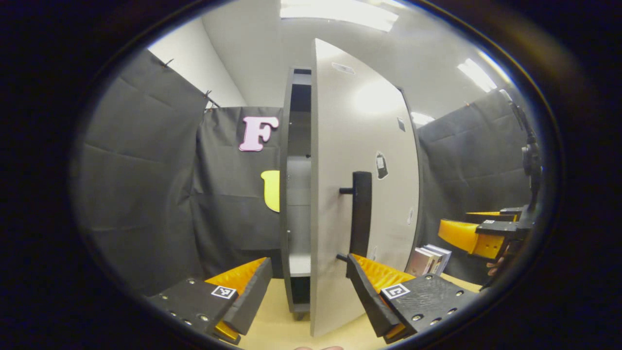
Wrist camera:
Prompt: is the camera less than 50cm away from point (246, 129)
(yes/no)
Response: no

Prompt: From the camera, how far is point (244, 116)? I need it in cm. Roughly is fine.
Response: 107cm

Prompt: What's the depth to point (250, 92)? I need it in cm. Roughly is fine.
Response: 228cm

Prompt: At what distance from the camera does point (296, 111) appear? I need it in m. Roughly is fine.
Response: 0.64m

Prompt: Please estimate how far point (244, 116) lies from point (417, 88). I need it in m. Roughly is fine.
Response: 2.74m

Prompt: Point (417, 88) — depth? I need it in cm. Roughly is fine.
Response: 176cm

